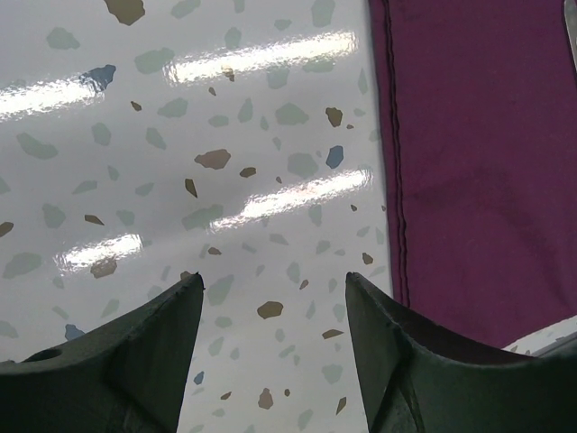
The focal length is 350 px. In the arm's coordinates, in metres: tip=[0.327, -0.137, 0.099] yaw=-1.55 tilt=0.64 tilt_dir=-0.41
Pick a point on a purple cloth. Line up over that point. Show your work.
Purple cloth: pixel (478, 87)
Where the gripper would land: (239, 222)
Error right in the image ≈ 0.176 m
Error up in the image ≈ 0.089 m
Image right, in the arm's axes = (cos(yaw), sin(yaw)) = (cos(-1.55), sin(-1.55)) = (0.021, -1.000)
Image up, in the arm's axes = (-sin(yaw), cos(yaw)) = (1.000, 0.021)
Move = error right * image right + error up * image up = 0.176 * (0.021, -1.000) + 0.089 * (1.000, 0.021) = (0.093, -0.174) m
Target = tip + move = (0.327, -0.137) + (0.093, -0.174) = (0.420, -0.311) m
Length of the move = sqrt(0.093^2 + (-0.174)^2) = 0.197 m
Lined up to begin with (within 0.02 m)? 0.197 >= 0.02, so no
